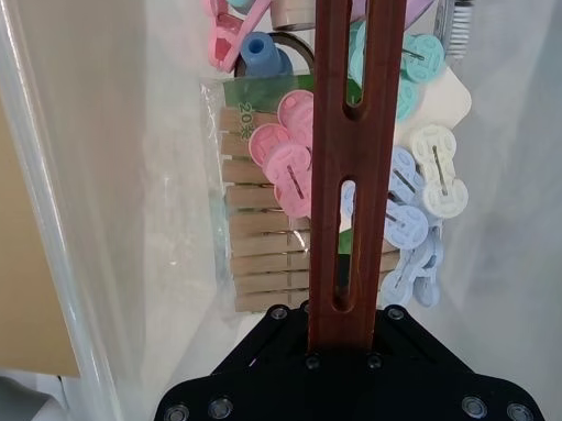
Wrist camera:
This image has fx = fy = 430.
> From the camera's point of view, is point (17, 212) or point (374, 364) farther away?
point (17, 212)
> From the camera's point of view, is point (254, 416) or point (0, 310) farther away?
point (0, 310)
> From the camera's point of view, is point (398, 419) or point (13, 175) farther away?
point (13, 175)
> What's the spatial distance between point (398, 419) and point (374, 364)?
1.9 cm
